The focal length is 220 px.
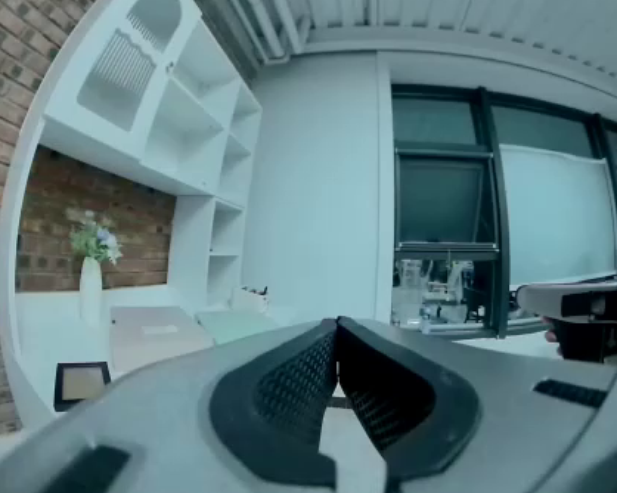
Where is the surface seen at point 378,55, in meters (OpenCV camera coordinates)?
(0.553, -1.537, 1.352)

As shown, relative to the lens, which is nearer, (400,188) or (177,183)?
(177,183)

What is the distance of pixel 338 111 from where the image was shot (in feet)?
4.636

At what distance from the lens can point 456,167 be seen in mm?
1544

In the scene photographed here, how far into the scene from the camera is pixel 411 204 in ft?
5.301

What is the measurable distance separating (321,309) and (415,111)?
5.920ft

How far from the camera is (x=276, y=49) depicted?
1.256 m

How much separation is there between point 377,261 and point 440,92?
5.570 feet

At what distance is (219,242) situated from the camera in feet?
4.043

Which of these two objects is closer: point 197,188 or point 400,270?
point 197,188

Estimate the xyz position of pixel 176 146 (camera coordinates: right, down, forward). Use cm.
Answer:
(-65.2, -46.0, 93.9)

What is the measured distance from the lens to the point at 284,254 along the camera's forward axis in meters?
1.448

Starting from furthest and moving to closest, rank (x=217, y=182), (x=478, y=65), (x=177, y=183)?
(x=478, y=65) > (x=217, y=182) > (x=177, y=183)

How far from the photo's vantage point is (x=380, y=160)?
4.466 ft

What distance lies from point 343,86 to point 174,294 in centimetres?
174.3

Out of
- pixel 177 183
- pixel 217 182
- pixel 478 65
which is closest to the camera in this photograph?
pixel 177 183

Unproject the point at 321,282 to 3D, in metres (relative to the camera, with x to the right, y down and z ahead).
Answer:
(0.077, 0.227, 1.405)

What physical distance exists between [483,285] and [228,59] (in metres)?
2.400

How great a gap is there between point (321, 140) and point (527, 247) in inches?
77.52

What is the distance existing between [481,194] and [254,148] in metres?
1.801

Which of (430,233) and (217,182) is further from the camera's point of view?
(430,233)

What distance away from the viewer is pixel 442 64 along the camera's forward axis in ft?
4.231

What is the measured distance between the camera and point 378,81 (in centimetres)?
136.7
